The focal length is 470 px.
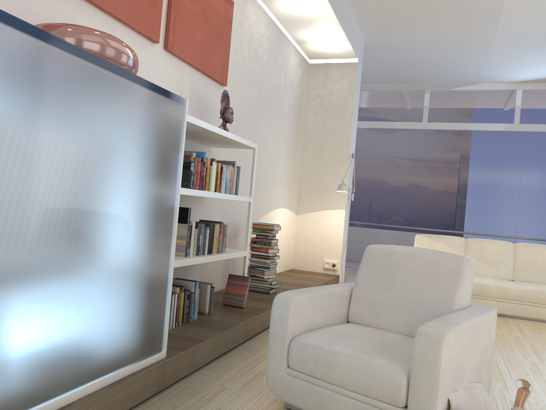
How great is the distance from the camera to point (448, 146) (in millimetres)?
15074

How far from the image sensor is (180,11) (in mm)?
3578

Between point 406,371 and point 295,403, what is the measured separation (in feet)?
2.06

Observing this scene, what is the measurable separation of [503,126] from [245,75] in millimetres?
5607

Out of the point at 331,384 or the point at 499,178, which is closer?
the point at 331,384

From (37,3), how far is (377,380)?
2465 millimetres

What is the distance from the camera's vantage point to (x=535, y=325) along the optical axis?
512 centimetres

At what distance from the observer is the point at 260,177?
17.9 ft

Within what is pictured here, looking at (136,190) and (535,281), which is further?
(535,281)

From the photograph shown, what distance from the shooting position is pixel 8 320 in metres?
1.59

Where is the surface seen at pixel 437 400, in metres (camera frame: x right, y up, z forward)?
(0.66, -0.79, 1.91)

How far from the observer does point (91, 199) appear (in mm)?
1926

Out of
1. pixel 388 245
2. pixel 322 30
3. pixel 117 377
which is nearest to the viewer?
pixel 117 377

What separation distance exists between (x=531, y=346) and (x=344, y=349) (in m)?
2.79

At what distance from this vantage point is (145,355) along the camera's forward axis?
2.37 meters

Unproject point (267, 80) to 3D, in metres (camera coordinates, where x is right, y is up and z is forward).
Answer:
(-0.06, 1.44, 5.45)

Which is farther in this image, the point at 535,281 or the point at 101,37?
the point at 535,281

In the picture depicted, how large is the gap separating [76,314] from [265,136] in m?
3.88

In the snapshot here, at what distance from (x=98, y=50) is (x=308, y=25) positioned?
4.09 m

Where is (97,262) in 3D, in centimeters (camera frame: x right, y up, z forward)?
(-74, -24, 199)

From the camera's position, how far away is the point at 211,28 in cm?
404

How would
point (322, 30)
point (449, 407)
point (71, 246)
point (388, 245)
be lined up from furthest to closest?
point (322, 30) > point (388, 245) > point (449, 407) > point (71, 246)

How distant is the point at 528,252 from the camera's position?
19.5ft
